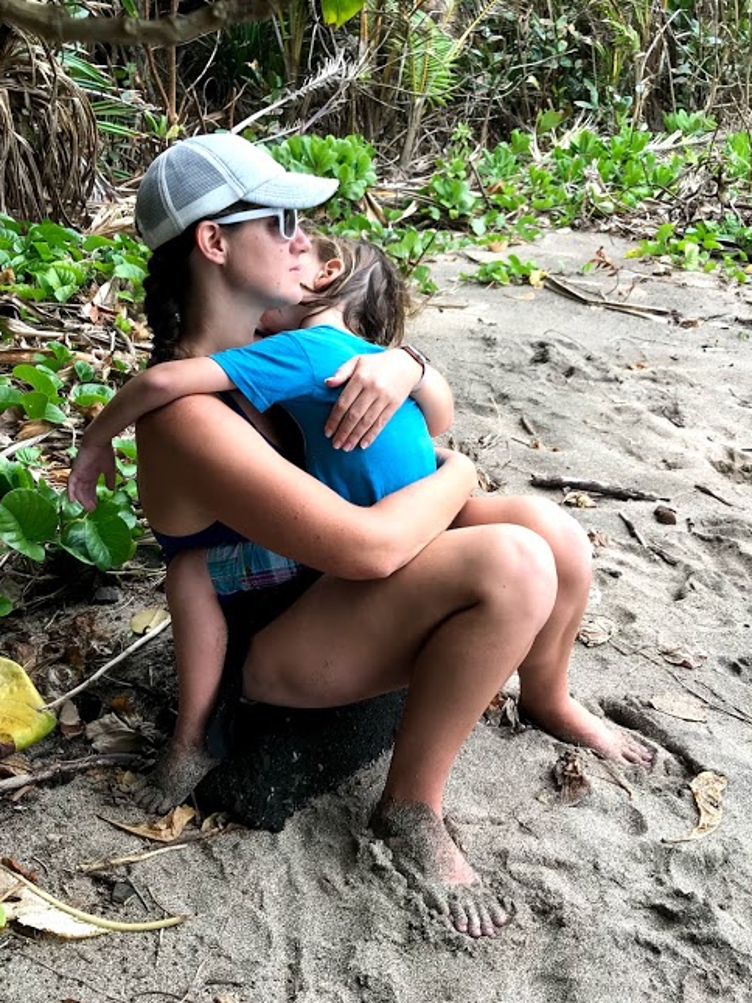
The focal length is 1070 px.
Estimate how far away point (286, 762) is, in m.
2.00
